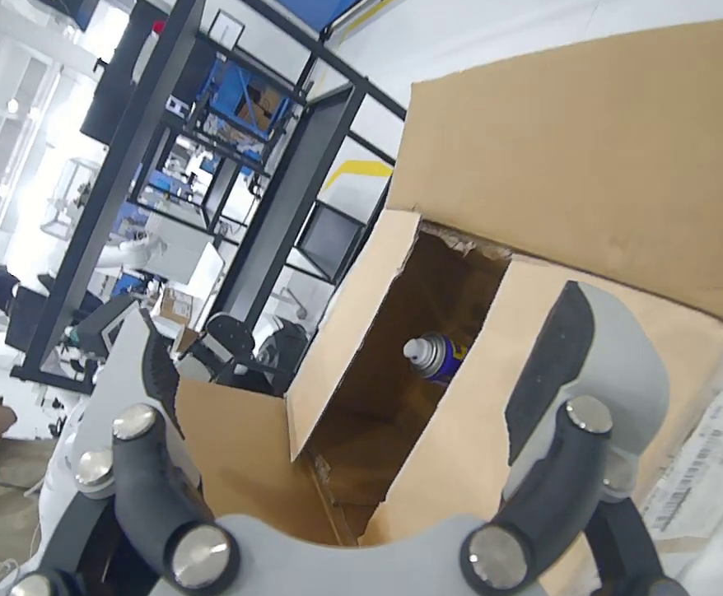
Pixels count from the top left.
Judging from the image, how far is the blue spray can at (433, 357) from the spot at (174, 11)? Use a full sentence. Taking depth into account, the blue spray can at (433, 357) and the spot at (174, 11) are 689 mm apart.
distance from camera to the spot at (81, 16)? Use a full sentence. The camera is separated from the spot at (81, 16) by 2706 mm.
Between the spot at (483, 158) and the spot at (554, 20), which is further from where the shot was taken? Use a full sentence. Comparing how far the spot at (554, 20) and the spot at (483, 158) are from the camera, the farther is the spot at (554, 20).
The blue spray can at (433, 357) is how far from the camera? Use a full sentence. The camera sees the blue spray can at (433, 357) at a depth of 341 mm.
